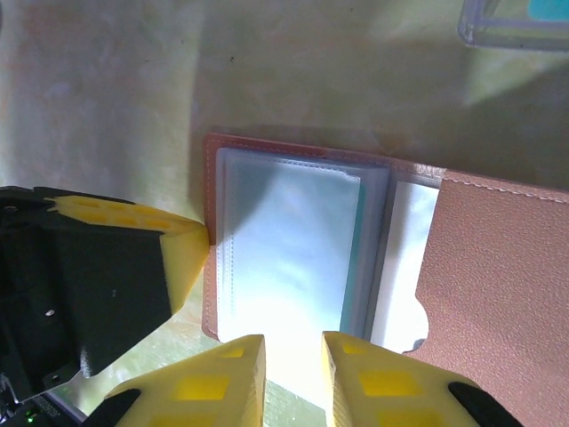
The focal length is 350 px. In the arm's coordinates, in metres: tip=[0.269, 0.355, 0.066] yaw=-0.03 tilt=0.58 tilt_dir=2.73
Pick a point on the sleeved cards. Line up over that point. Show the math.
Sleeved cards: pixel (354, 253)
Spot straight below the gripper: (345, 296)
Gap right in the picture ≈ 0.004 m
Gap up in the picture ≈ 0.016 m
Picture right, in the arm's axes = (cos(yaw), sin(yaw)) = (cos(-0.03), sin(-0.03)) = (1.000, -0.030)
Picture up, in the arm's axes = (-sin(yaw), cos(yaw)) = (0.030, 1.000)
Move = gap right × picture right + gap up × picture up = 0.004 × (1.000, -0.030) + 0.016 × (0.030, 1.000) = (0.004, 0.016) m
New position = tip + move = (0.269, 0.355) + (0.004, 0.016) = (0.273, 0.371) m
Distance to move = √(0.004² + 0.016²) = 0.016 m
Lined up already (within 0.02 m)? 0.016 < 0.02, so yes
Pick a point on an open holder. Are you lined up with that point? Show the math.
Open holder: pixel (498, 267)
Spot straight below the gripper: (345, 296)
Gap right in the picture ≈ 0.045 m
Gap up in the picture ≈ 0.019 m
Picture right, in the arm's axes = (cos(yaw), sin(yaw)) = (cos(-0.03), sin(-0.03)) = (1.000, -0.030)
Picture up, in the arm's axes = (-sin(yaw), cos(yaw)) = (0.030, 1.000)
Move = gap right × picture right + gap up × picture up = 0.045 × (1.000, -0.030) + 0.019 × (0.030, 1.000) = (0.046, 0.018) m
New position = tip + move = (0.269, 0.355) + (0.046, 0.018) = (0.315, 0.373) m
Distance to move = √(0.046² + 0.018²) = 0.049 m
Lined up (within 0.02 m)? 0.049 ≥ 0.02, so no
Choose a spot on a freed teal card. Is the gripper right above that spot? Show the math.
Freed teal card: pixel (543, 13)
Spot straight below the gripper: (345, 296)
Gap right in the picture ≈ 0.049 m
Gap up in the picture ≈ 0.086 m
Picture right, in the arm's axes = (cos(yaw), sin(yaw)) = (cos(-0.03), sin(-0.03)) = (1.000, -0.030)
Picture up, in the arm's axes = (-sin(yaw), cos(yaw)) = (0.030, 1.000)
Move = gap right × picture right + gap up × picture up = 0.049 × (1.000, -0.030) + 0.086 × (0.030, 1.000) = (0.052, 0.085) m
New position = tip + move = (0.269, 0.355) + (0.052, 0.085) = (0.321, 0.440) m
Distance to move = √(0.052² + 0.085²) = 0.100 m
Lined up (within 0.02 m)? 0.100 ≥ 0.02, so no
